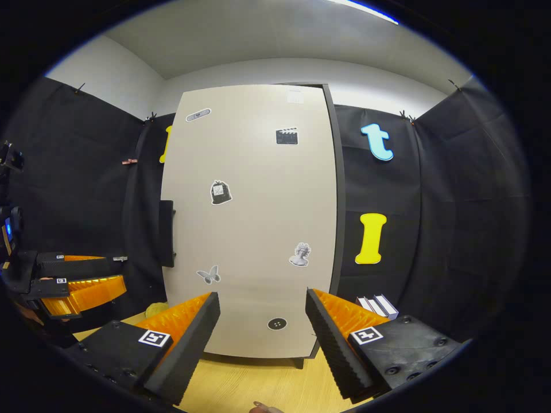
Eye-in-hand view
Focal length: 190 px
Prompt: Find the distance between point <305, 156> and the camera. Round it.
Response: Somewhere near 38 centimetres.

Prompt: Distance of point <293, 91> from camera < 74 centimetres?
Response: yes

Prompt: point <263, 328> further than 15 centimetres from cam
Response: yes

Prompt: How far off is point <329, 324> from whoever took this picture? Round it.
Response: Its depth is about 9 centimetres.

Prompt: In three-dimensional space, how far apart are point <293, 91> and point <156, 271>? Round it.
Response: Close to 116 centimetres.

Prompt: Point <263, 328> to point <329, 324>, how far? Round it.
Response: Best guess: 37 centimetres.

Prompt: quick q: point <156, 271> under 37 centimetres from the cam?
Response: no

Prompt: Estimate how far from the lens point <308, 85> is. Round it.
Response: Looks like 41 centimetres.

